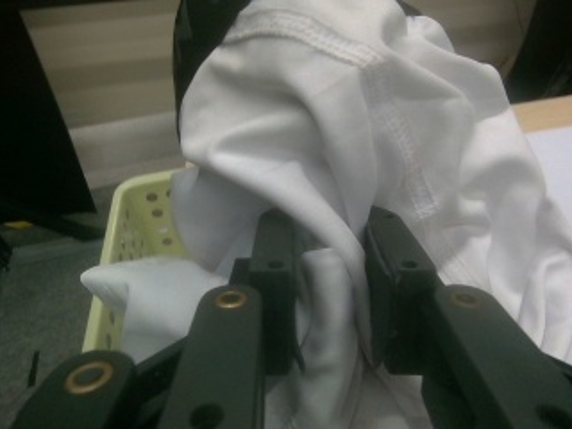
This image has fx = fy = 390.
depth reading for the surface at column 81, row 374 - 5.8 cm.
viewer distance to the surface at column 447, row 363 - 6.7 cm.
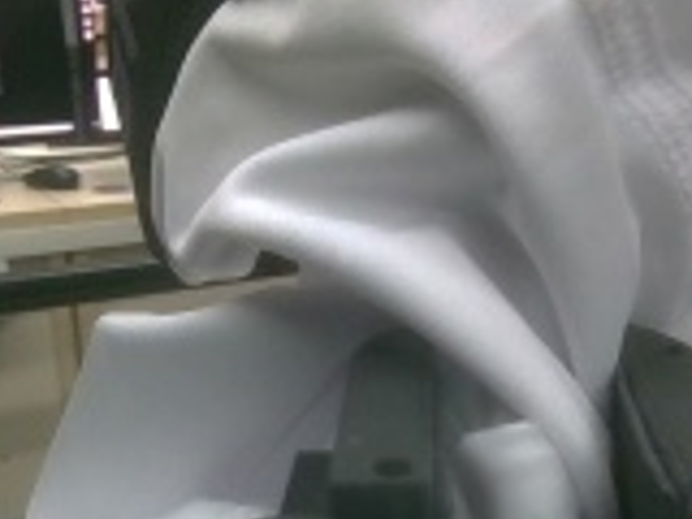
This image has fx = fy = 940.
depth reading for the surface at column 41, row 19 - 163.6 cm.
viewer distance to the surface at column 32, row 434 - 149.6 cm.
